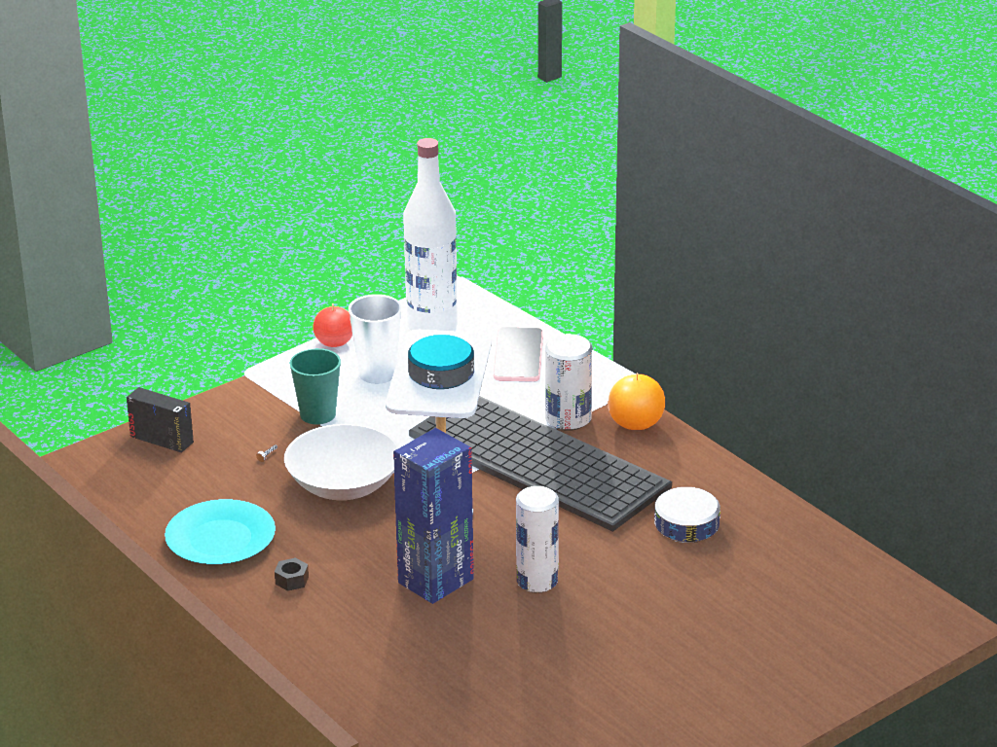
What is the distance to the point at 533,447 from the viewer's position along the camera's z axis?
3384mm

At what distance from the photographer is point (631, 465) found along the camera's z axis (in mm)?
3347

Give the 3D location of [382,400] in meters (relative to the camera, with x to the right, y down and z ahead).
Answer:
(-0.166, 0.038, 3.520)

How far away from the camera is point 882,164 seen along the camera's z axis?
340.4cm

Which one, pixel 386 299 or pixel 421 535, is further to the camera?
pixel 386 299

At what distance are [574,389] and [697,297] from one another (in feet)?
1.65

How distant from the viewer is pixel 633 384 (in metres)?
3.42

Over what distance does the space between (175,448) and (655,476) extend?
26.10 inches

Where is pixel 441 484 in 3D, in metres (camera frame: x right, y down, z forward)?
(-0.070, 0.137, 3.038)

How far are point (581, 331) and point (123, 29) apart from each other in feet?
6.48

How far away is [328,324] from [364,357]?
0.347 ft

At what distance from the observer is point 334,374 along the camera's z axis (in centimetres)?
342.9

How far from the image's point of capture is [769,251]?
366.6cm

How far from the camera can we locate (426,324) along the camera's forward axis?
365.7cm

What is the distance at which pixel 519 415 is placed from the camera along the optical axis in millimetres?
3452

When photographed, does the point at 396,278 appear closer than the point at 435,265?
No

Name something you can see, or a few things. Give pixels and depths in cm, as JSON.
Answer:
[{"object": "can", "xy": [687, 515], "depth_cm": 321.9}]
